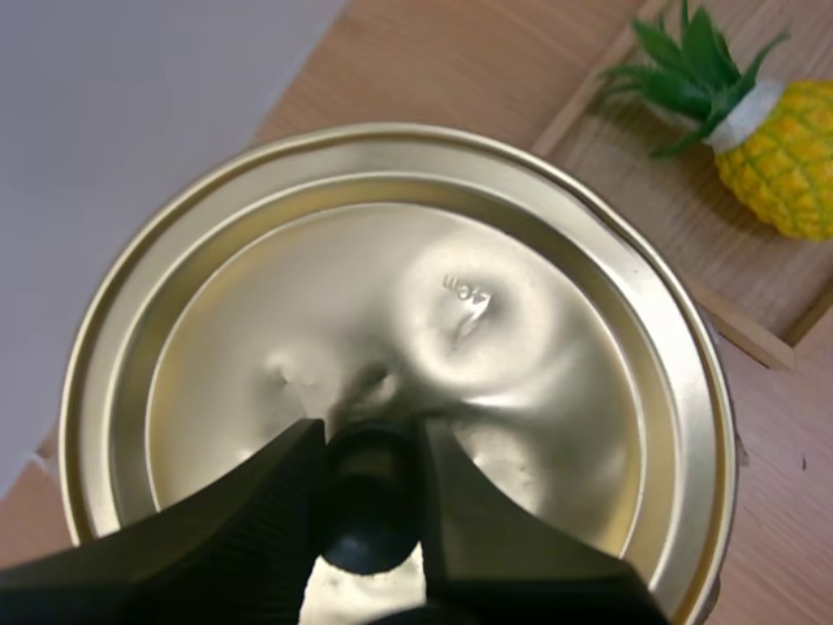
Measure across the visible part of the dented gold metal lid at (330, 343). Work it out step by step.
True size ≈ 17.6 cm
Edges: (88, 311), (728, 398)
Apparent size = sqrt((728 - 88)^2 + (398 - 311)^2) = 646 px
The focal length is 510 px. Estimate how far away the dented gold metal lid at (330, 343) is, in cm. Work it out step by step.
Distance = focal length * true size / apparent size = 510 * 17.6 / 646 = 13.9 cm
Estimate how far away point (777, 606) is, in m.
0.25
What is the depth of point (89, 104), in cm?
31.0
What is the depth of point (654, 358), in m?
0.13
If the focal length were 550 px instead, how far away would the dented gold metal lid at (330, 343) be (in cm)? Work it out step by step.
Distance = focal length * true size / apparent size = 550 * 17.6 / 646 = 15.0 cm
